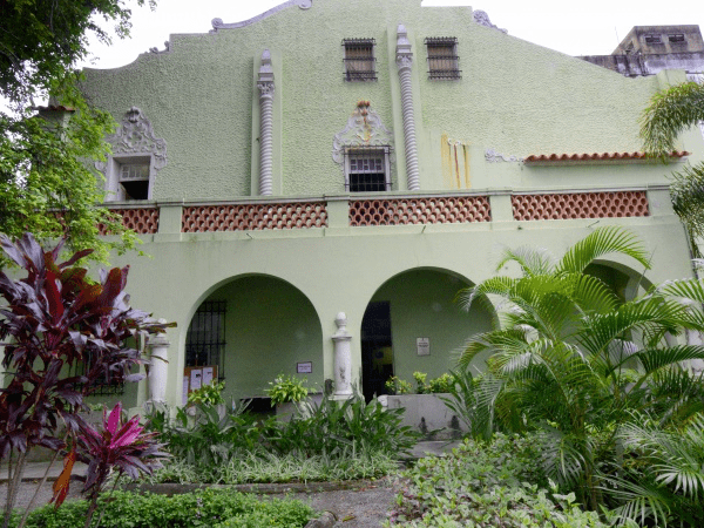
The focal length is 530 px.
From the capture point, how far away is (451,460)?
4379 millimetres

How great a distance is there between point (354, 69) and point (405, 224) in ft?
15.5

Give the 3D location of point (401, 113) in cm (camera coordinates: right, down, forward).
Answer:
(104, -316, 1120)

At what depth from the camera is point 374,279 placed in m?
8.42

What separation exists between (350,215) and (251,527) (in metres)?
5.91

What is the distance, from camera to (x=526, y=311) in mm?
4606

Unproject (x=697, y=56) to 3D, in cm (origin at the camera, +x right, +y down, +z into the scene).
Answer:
(1216, -729, 1896)

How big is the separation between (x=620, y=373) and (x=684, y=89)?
5.71 m

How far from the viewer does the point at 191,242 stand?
8.47 meters

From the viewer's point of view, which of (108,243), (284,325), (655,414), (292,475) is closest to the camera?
(655,414)

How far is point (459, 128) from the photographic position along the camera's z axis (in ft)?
37.1

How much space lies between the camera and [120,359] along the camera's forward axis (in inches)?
139

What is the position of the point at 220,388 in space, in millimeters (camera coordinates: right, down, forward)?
(-1842, 1742, 7421)

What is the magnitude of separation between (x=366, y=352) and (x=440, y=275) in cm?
203

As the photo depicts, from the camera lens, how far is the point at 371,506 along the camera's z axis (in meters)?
4.87

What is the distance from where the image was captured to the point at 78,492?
563 centimetres

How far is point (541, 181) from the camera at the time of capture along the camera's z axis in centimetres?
1085

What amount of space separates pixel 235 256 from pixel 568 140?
7481mm

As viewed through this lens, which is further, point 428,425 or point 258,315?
point 258,315

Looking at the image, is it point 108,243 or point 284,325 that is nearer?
point 108,243

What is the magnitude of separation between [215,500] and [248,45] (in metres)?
10.3

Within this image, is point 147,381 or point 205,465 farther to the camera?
point 147,381

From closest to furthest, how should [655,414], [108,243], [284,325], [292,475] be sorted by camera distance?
[655,414] → [292,475] → [108,243] → [284,325]
